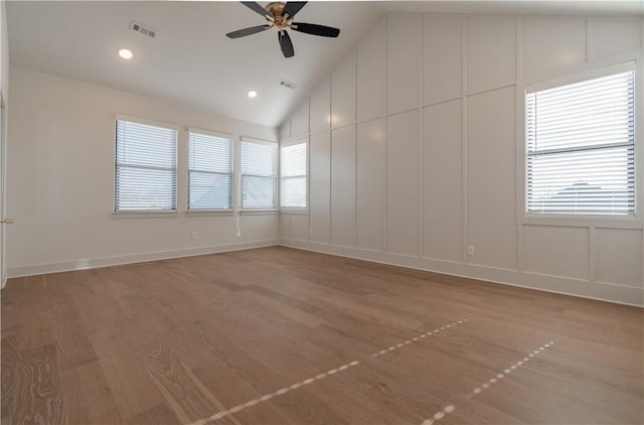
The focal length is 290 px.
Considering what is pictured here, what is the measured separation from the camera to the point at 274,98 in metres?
5.70

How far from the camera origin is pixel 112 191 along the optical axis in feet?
14.6

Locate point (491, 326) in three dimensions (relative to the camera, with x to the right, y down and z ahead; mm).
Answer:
(1340, 903, 2256)

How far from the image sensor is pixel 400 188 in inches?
177

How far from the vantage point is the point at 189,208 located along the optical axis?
5.31m

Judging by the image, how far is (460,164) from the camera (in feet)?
12.6

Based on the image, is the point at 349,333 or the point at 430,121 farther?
the point at 430,121

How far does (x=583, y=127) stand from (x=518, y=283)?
5.98ft

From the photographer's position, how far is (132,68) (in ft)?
13.7

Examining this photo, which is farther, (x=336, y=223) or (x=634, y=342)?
(x=336, y=223)

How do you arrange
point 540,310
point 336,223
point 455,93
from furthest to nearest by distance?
point 336,223
point 455,93
point 540,310

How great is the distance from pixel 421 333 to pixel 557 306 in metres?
1.62

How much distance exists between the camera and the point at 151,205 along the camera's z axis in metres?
4.86

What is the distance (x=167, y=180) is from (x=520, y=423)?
544 centimetres

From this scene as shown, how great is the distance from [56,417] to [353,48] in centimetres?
578

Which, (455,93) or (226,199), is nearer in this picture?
(455,93)

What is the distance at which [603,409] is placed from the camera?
1.34 m

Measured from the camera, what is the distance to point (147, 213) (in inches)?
189

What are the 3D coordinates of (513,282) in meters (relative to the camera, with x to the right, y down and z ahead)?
(2.30, 0.84, 3.42)

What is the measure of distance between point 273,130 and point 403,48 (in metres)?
3.33

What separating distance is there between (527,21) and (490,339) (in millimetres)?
3553

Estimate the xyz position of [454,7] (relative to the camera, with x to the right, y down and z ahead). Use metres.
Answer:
(1.73, -2.67, 3.72)

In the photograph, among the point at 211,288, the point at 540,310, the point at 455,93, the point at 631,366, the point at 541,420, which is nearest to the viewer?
the point at 541,420
